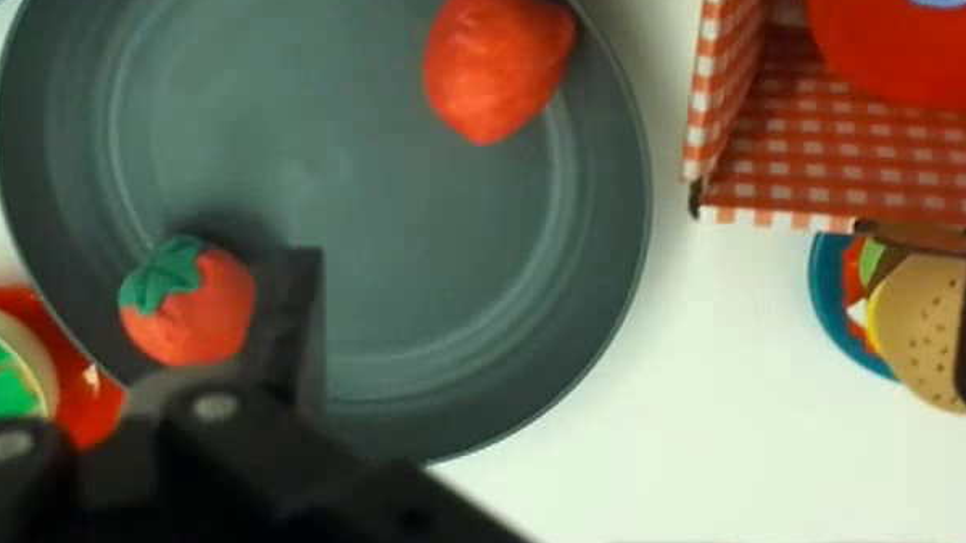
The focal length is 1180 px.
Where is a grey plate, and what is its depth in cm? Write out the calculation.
Pixel: (214, 115)
Edges: (5, 55), (647, 242)
Span in the image = √((647 − 5)² + (242 − 55)²) = 669 px
Actual span ≈ 24.8 cm
Depth = focal length × actual span / span in the image = 1180 × 24.8 / 669 = 43.7 cm
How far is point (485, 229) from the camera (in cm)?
46.6
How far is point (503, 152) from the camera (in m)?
0.453
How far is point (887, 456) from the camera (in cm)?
47.8
